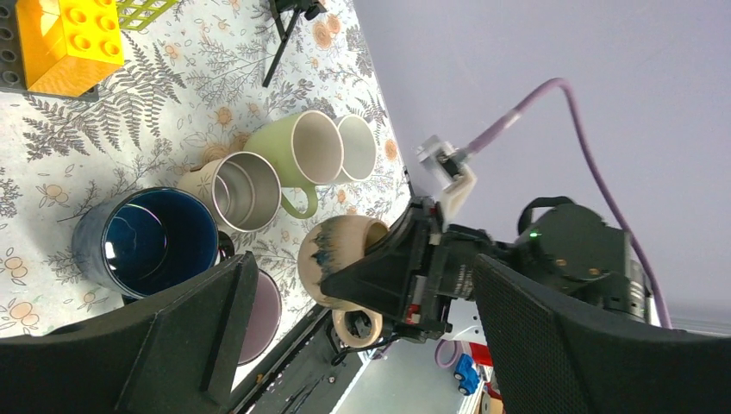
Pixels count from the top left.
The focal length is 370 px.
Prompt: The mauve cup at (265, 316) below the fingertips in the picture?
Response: Yes.

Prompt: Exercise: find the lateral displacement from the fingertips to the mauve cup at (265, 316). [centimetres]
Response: Roughly 10.1 cm left.

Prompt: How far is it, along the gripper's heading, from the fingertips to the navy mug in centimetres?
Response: Still 12.3 cm.

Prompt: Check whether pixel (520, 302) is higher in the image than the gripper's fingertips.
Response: No.

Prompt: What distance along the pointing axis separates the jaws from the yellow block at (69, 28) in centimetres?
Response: 15.0 cm along the approach axis.

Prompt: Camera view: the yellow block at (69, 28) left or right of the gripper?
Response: Should be left.

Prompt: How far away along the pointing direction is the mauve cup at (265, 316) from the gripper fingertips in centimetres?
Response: 7.6 cm more.

